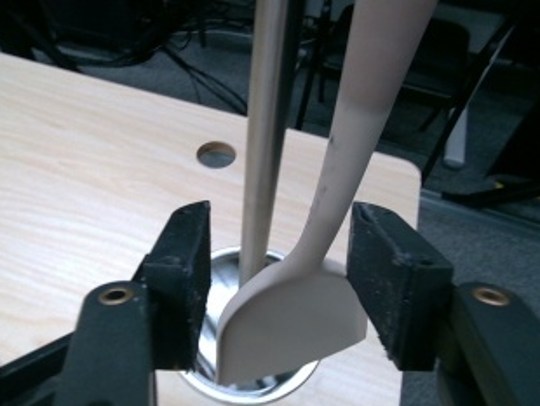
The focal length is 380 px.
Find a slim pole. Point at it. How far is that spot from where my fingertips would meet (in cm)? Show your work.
Where the fingertips would meet: at (278, 230), depth ≈ 11.2 cm
Slim pole: at (269, 131), depth ≈ 17.4 cm
Forward = object depth - fingertip depth = 17.4 - 11.2 = 6.2 cm
Right of the fingertips ≈ 0.1 cm
Down from the fingertips ≈ -4.2 cm
Distance = √(forward² + right² + down²) = √(6.2² + 0.1² + (-4.2)²) = 7.5 cm
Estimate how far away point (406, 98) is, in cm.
103.2
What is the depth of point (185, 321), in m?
0.07
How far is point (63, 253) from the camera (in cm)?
37.7
